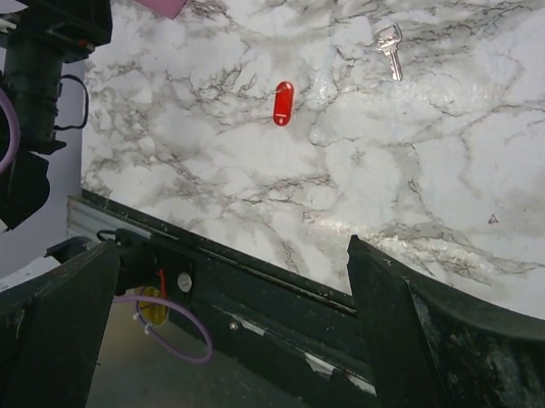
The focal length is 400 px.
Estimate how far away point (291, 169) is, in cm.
45.1
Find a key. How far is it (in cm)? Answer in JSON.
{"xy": [390, 36], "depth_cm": 36.6}
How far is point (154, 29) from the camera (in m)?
0.591
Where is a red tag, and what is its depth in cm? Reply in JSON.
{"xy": [283, 105], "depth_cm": 44.8}
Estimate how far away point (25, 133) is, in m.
0.416
